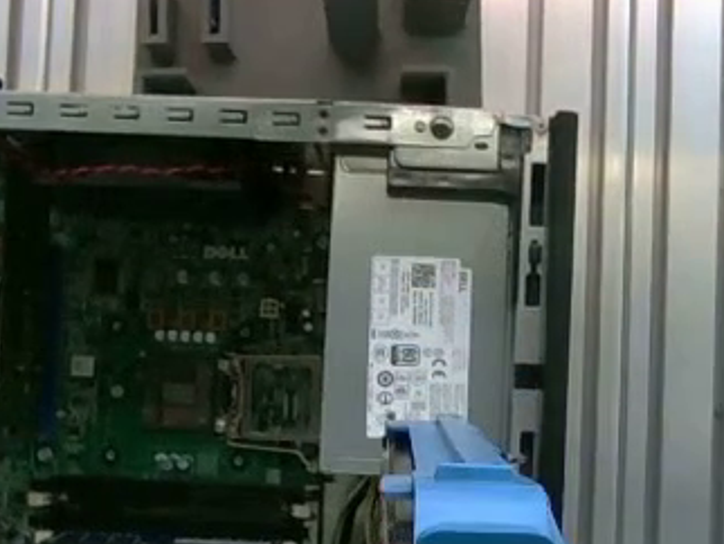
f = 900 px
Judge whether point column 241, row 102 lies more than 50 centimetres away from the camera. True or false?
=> false
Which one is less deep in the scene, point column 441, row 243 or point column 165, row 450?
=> point column 441, row 243
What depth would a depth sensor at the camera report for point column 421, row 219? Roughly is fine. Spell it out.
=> thirty-eight centimetres
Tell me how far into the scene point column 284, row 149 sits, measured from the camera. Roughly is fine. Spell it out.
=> thirty-nine centimetres
